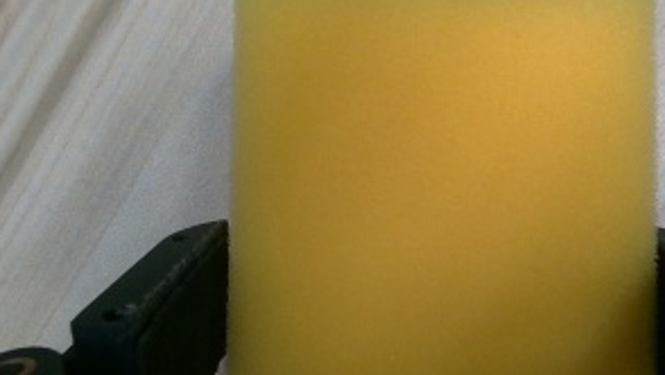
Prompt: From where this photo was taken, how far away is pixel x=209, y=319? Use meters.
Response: It's 0.080 meters away.

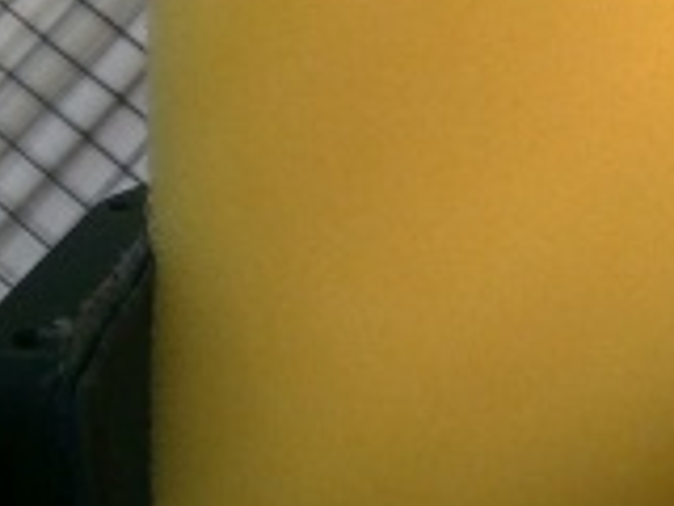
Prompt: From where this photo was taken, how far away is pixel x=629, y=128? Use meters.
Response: It's 0.070 meters away.

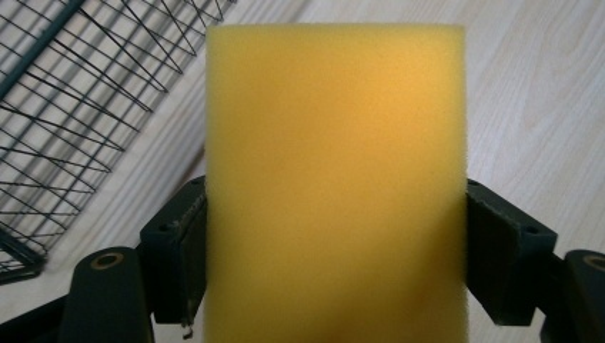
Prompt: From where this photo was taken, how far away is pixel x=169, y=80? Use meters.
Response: It's 0.175 meters away.

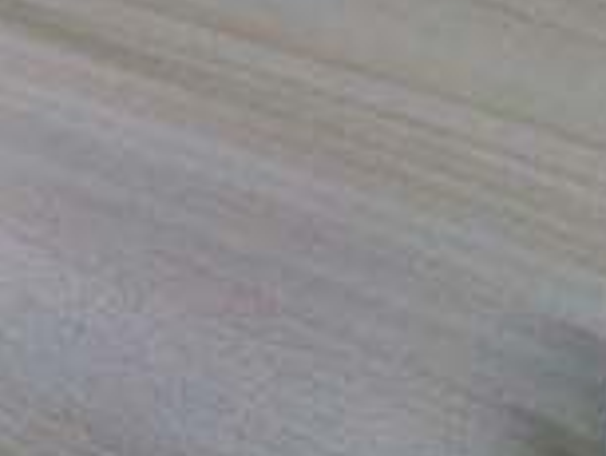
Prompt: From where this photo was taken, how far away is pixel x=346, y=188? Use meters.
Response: It's 0.165 meters away.

